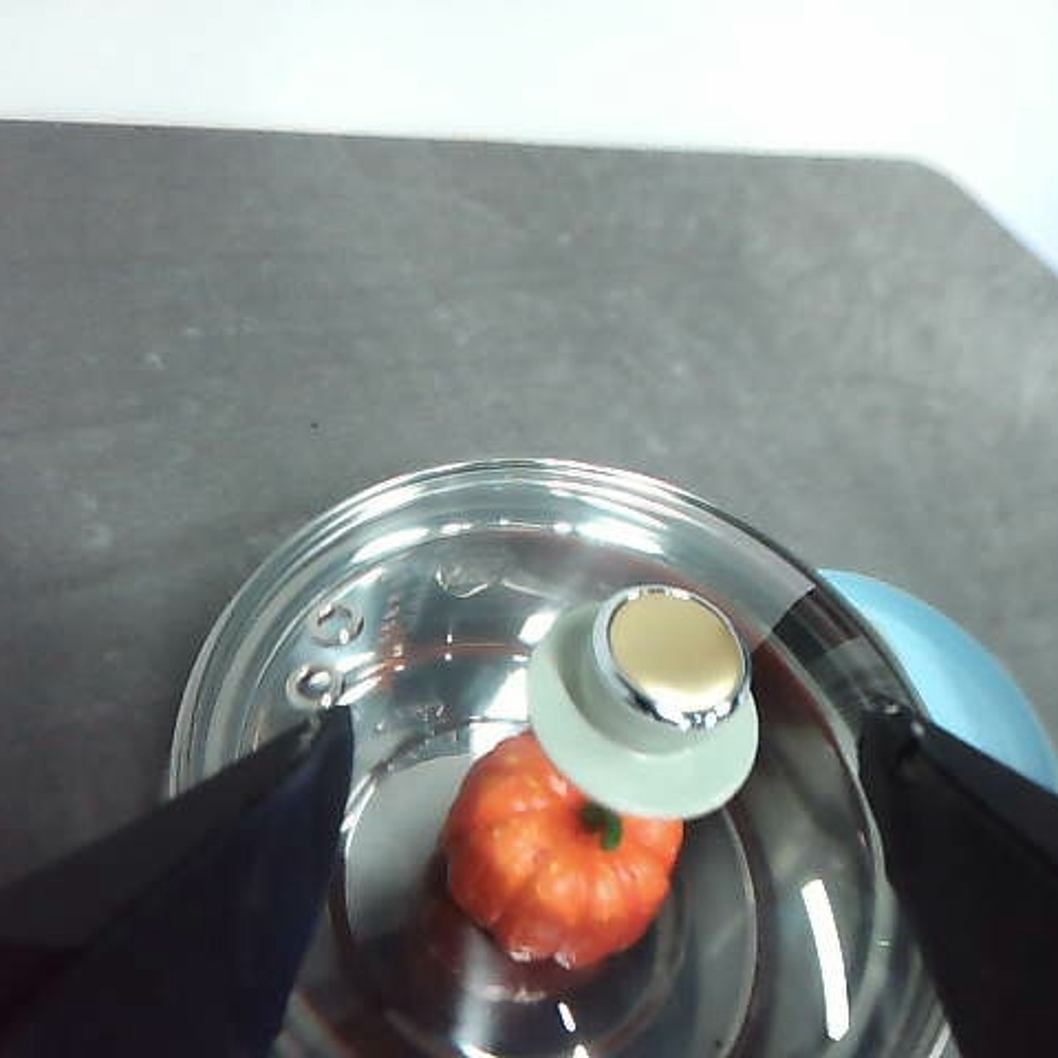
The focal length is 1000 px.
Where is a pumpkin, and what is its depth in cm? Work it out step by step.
Pixel: (565, 876)
Endpoints: (453, 805), (651, 920)
Size in the image = √((651 − 453)² + (920 − 805)²) = 229 px
Actual size ≈ 7.6 cm
Depth = focal length × actual size ÷ size in the image = 1000 × 7.6 ÷ 229 = 33.2 cm
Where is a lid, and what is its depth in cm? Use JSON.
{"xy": [408, 607], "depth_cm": 37.0}
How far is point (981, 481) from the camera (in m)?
0.747
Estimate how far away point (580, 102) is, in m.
0.864
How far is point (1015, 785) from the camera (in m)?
0.102
